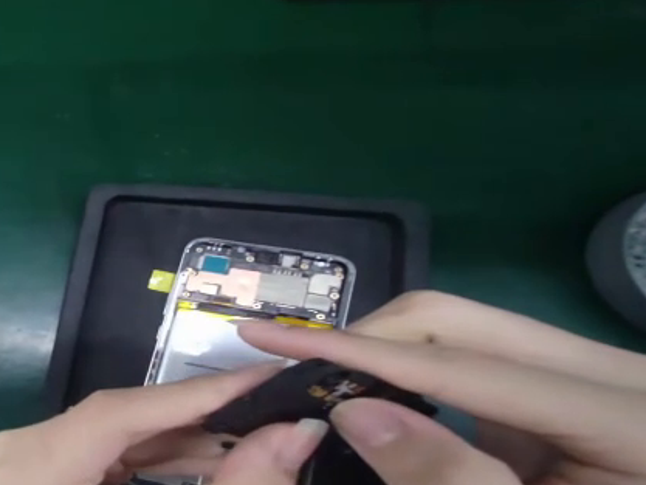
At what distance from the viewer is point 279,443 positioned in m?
0.152

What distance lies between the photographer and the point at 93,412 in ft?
0.436

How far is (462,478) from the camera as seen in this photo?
0.482 ft

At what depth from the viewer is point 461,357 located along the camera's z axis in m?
0.172

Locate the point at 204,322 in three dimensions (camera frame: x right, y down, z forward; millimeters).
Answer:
(-43, 49, 261)

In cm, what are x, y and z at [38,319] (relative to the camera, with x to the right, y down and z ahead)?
(-12.2, 5.0, 24.2)

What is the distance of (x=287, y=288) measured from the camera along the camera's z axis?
28.2cm

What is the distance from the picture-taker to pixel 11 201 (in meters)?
0.262

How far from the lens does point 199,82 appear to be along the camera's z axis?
336 mm

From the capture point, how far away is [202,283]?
10.59 inches

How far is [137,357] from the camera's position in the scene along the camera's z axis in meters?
0.242
